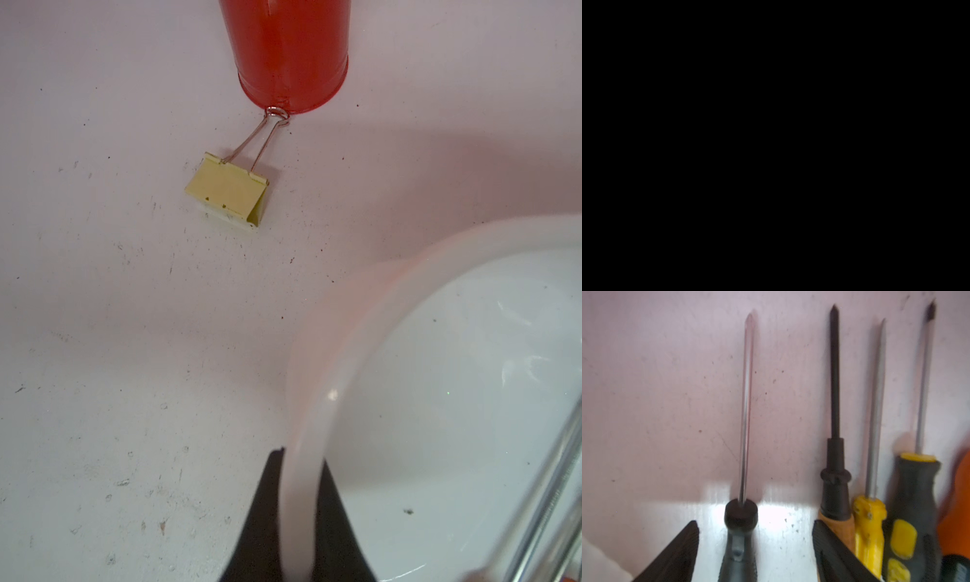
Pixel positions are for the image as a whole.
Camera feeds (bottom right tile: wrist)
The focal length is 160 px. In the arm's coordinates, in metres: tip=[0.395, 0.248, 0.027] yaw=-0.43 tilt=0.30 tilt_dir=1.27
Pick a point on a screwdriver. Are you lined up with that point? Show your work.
Screwdriver: pixel (741, 514)
Going straight down, the gripper lands at: (762, 514)
Gap right in the picture ~ -0.012 m
Gap up in the picture ~ 0.011 m
Picture right, in the arm's axes = (cos(yaw), sin(yaw)) = (cos(-0.43), sin(-0.43)) = (0.909, -0.417)
Picture up, in the arm's axes = (-sin(yaw), cos(yaw)) = (0.417, 0.909)
Move = gap right * picture right + gap up * picture up = -0.012 * (0.909, -0.417) + 0.011 * (0.417, 0.909) = (-0.006, 0.015) m
New position = tip + move = (0.395, 0.248) + (-0.006, 0.015) = (0.389, 0.263) m
Distance to move = sqrt((-0.006)**2 + 0.015**2) = 0.016 m
Lined up (within 0.02 m)? 0.016 < 0.02, so yes
